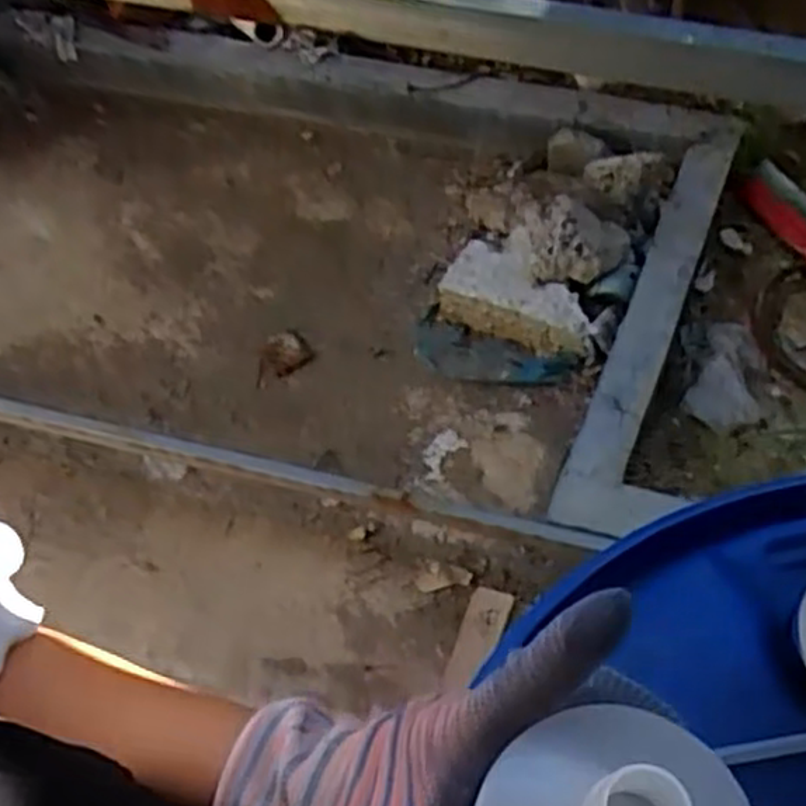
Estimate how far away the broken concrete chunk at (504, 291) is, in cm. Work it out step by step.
Opposite edges: (436, 285), (594, 345)
Real size ≈ 34.9 cm
Apparent size = √((594 − 436)² + (345 − 285)²) = 169 px
Focal length ≈ 930 px
Distance = focal length × real size / apparent size = 930 × 34.9 / 169 = 192.1 cm
